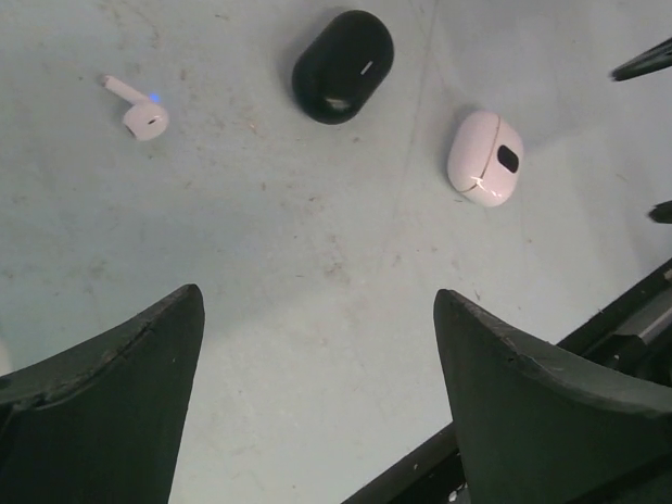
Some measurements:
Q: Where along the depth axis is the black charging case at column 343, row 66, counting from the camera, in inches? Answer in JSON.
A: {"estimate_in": 8.9}
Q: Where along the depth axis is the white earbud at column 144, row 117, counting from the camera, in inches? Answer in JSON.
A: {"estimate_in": 7.6}
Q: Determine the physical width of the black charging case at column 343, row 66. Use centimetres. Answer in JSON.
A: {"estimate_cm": 3.8}
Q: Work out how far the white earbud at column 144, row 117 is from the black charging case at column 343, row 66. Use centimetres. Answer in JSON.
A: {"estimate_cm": 9.6}
